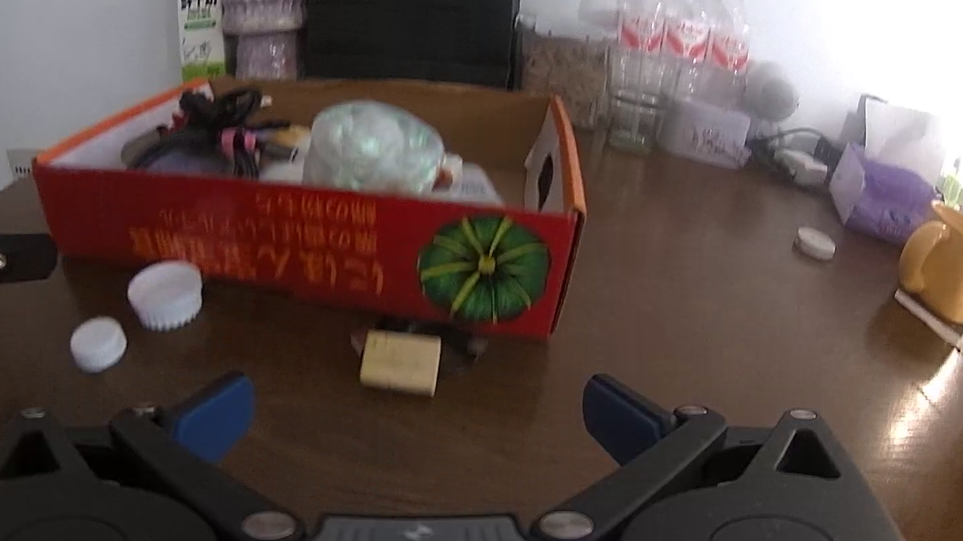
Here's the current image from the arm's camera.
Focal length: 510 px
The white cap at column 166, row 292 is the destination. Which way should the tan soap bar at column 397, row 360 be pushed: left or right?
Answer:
left
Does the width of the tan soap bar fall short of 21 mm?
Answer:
nope
